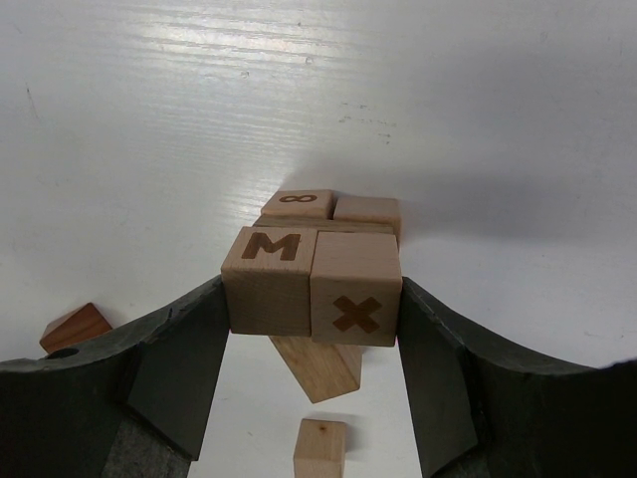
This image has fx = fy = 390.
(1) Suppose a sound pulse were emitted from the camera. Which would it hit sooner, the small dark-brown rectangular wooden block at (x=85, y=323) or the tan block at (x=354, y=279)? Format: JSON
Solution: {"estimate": "the tan block"}
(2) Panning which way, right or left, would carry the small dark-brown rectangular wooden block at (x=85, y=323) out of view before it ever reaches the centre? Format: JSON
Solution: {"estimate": "right"}
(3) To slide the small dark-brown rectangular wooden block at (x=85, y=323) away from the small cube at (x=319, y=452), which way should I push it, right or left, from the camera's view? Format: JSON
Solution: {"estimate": "left"}
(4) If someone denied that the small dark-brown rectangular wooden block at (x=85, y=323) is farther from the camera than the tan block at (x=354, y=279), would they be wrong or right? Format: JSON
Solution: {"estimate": "wrong"}
